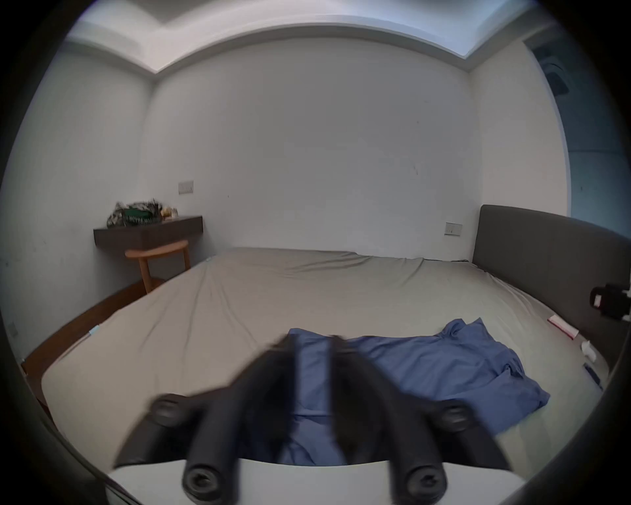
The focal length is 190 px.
Say the depth of point (208, 220).

52.0 inches

Say the depth of point (316, 348).

17.0 inches

Say the depth of point (333, 143).

44.2 inches

Say the depth of point (377, 287).

31.7 inches

Say the depth of point (296, 238).

51.8 inches

Say the depth of point (455, 120).

38.0 inches

How far does point (181, 145) lie from the point of view of this shot?

45.3 inches

What is the direct line distance between point (455, 120) and point (333, 143)?

41.9 inches

